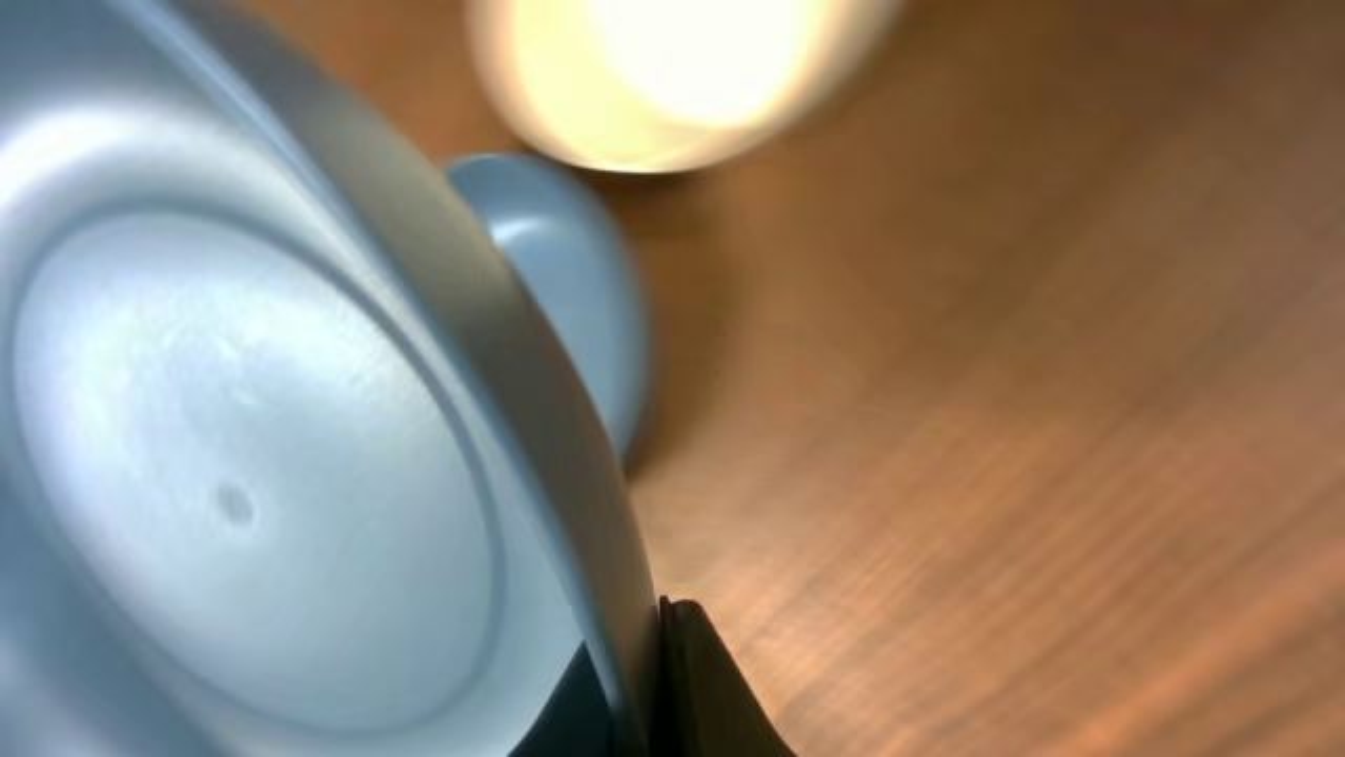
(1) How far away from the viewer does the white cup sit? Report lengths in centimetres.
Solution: 34.6 cm.
